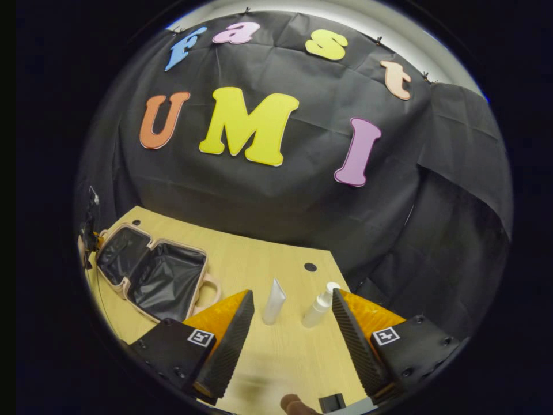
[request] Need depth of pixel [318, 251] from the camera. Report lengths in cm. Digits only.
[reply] 88.4
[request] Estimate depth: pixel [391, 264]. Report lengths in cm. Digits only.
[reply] 88.7
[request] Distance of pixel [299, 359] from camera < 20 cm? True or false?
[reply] false
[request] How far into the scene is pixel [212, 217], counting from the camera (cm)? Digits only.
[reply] 82.0
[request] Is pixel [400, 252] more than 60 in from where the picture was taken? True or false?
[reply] false
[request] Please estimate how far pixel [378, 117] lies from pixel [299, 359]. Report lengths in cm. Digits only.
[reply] 101.8
